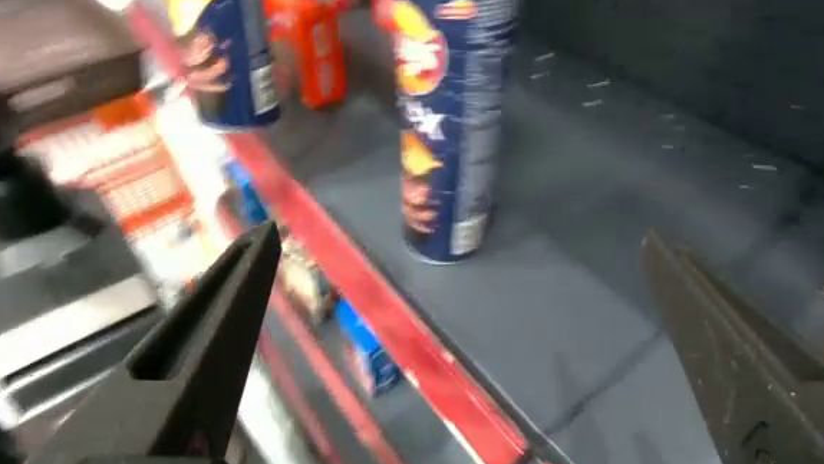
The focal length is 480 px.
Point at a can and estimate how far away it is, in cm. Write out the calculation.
Position in the image: (217, 22)
Opposite edges: (184, 66), (268, 51)
Apparent span = √((268 − 184)² + (66 − 51)²) = 85 px
Physical span ≈ 6.5 cm
Depth = focal length × physical span / apparent span = 480 × 6.5 / 85 = 36.7 cm
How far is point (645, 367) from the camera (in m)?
0.305
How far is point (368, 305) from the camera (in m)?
0.366
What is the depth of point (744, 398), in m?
0.082
